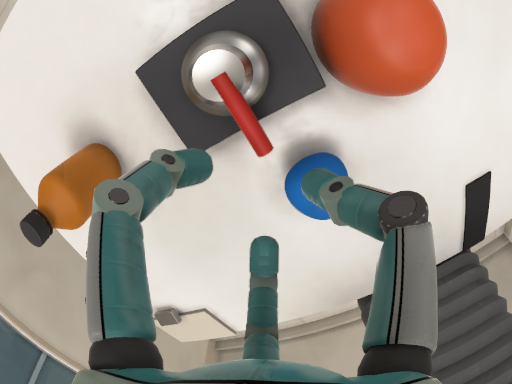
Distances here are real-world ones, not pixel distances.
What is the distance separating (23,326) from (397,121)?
1584 mm

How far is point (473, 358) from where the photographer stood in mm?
214

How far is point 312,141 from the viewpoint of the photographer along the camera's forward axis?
26.7 centimetres

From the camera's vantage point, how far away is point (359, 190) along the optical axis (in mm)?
90

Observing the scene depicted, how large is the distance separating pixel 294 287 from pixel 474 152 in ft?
1.21

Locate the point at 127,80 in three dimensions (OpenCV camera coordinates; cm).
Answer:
(-14.8, -12.9, 23.6)

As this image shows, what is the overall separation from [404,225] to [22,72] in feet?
1.53

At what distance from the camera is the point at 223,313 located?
0.46 m

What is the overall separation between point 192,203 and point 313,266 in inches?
8.36

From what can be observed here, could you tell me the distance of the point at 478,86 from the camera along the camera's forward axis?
0.20 meters

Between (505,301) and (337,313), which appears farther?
(337,313)

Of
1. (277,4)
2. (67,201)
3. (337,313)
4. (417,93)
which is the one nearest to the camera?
(277,4)

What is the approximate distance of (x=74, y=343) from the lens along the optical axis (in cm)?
90.8

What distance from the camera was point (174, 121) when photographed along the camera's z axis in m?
0.23

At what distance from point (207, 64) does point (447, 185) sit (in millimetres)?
351

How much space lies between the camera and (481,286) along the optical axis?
29.2 cm

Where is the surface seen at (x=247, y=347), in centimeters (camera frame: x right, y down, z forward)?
(-0.4, 7.8, 10.6)

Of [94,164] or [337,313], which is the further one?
[337,313]

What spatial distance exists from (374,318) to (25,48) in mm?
462

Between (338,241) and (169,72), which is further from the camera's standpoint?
(338,241)

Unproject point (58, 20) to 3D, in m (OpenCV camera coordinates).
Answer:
(-0.255, -0.221, 0.186)

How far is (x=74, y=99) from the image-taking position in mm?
245

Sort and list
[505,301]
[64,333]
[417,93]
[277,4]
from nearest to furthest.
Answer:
[277,4]
[417,93]
[505,301]
[64,333]
